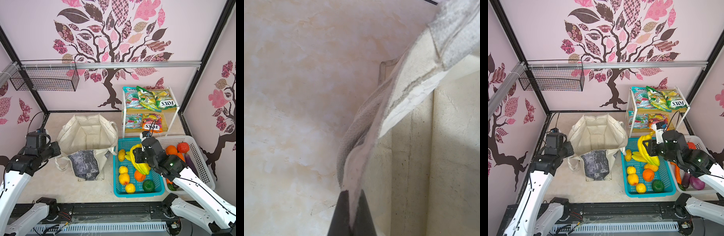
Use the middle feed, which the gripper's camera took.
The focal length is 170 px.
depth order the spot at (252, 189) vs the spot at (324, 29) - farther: the spot at (324, 29)
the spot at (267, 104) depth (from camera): 29.6 cm
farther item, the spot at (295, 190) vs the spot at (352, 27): the spot at (352, 27)
